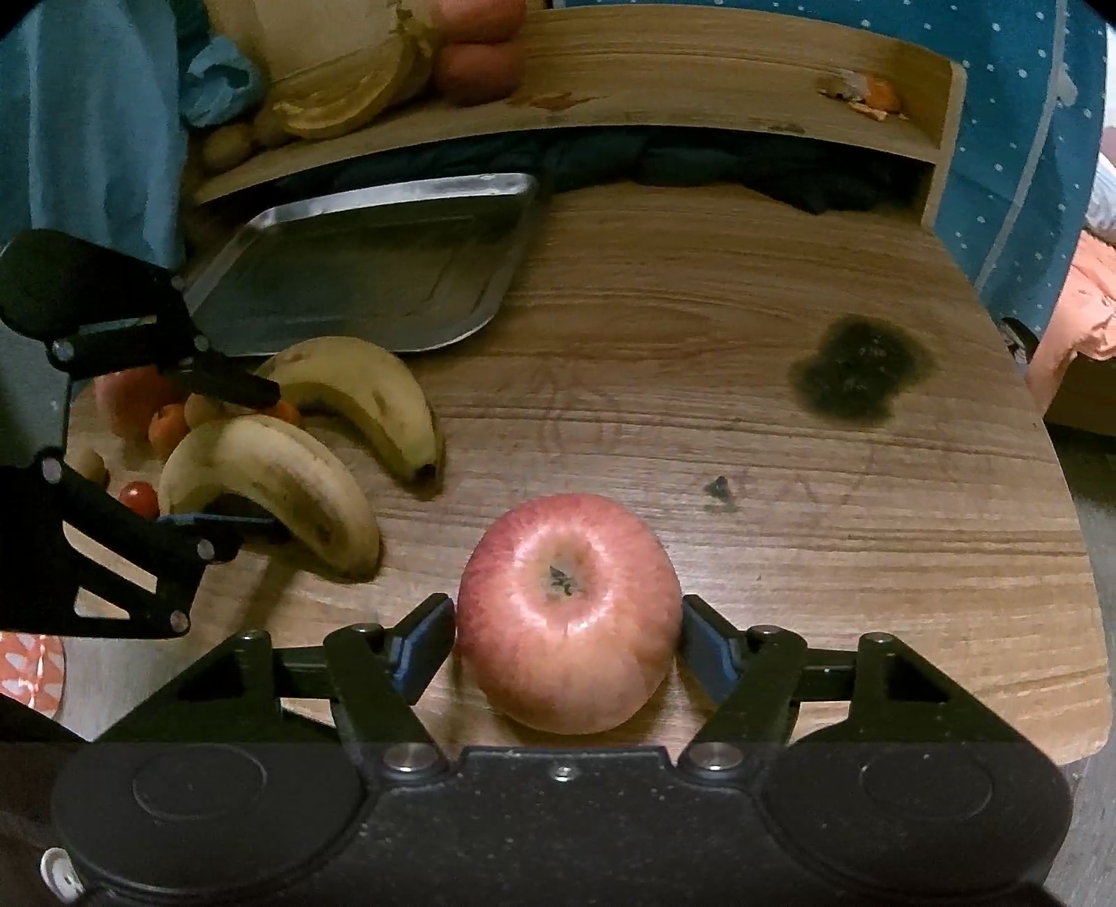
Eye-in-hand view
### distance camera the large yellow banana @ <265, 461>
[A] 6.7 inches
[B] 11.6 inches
A

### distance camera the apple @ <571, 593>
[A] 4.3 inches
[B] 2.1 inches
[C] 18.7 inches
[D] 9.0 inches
A

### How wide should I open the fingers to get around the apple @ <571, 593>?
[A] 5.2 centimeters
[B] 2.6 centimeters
A

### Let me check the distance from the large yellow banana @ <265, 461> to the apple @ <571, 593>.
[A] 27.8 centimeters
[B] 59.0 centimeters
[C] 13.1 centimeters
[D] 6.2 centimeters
C

